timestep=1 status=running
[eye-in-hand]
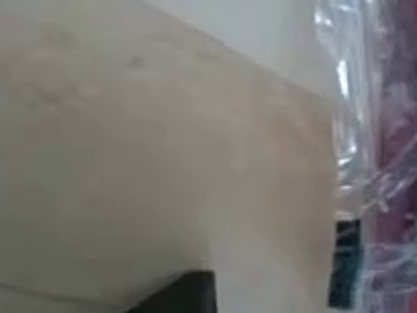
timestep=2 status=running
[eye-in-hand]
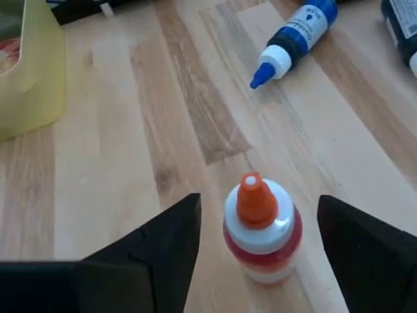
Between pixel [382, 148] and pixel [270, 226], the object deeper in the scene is pixel [382, 148].
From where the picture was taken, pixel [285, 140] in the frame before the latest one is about 0.112 m away.
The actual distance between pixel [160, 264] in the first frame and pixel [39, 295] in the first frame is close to 0.019 m.
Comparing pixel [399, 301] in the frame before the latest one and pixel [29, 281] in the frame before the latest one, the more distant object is pixel [399, 301] in the frame before the latest one.
